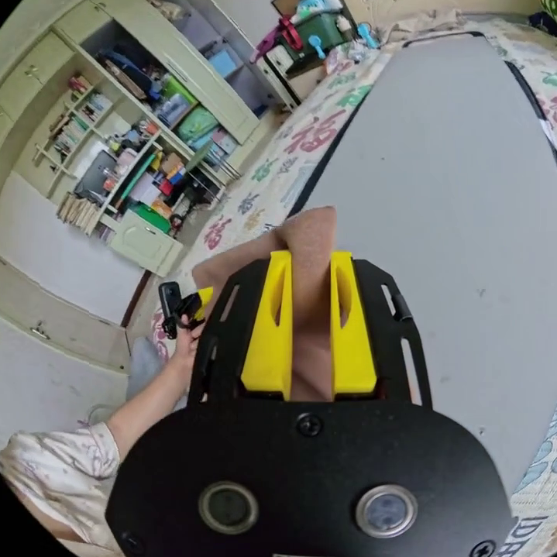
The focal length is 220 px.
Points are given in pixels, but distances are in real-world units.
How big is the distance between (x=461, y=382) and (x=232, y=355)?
8.86 inches

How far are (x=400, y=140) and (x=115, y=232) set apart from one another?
7.941 feet

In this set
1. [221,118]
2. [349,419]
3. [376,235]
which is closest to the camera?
[349,419]

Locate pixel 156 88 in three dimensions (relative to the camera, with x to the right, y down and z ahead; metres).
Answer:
(-1.355, -1.856, 1.574)

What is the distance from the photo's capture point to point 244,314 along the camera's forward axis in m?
0.086

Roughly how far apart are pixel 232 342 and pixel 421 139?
1.594 feet

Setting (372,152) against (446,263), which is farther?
(372,152)

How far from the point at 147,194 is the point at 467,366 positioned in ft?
9.121

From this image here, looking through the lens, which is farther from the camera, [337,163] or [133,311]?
[133,311]

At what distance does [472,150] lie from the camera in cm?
24.0

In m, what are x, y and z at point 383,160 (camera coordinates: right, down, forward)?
(0.204, -0.236, 0.370)

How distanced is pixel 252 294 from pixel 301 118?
95.6 centimetres

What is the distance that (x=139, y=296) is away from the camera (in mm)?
2771

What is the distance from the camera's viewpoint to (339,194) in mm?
409

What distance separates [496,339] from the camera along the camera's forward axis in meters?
0.149

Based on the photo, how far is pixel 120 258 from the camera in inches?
93.54

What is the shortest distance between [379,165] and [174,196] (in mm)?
2607

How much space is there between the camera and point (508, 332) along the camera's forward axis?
143mm

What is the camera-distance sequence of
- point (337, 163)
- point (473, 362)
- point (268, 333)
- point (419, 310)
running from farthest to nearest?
point (337, 163) → point (419, 310) → point (473, 362) → point (268, 333)

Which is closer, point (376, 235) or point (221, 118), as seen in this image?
point (376, 235)

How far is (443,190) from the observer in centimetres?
26.1

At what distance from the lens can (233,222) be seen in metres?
0.674

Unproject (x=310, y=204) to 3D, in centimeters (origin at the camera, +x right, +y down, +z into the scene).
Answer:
(6.6, -16.1, 45.9)
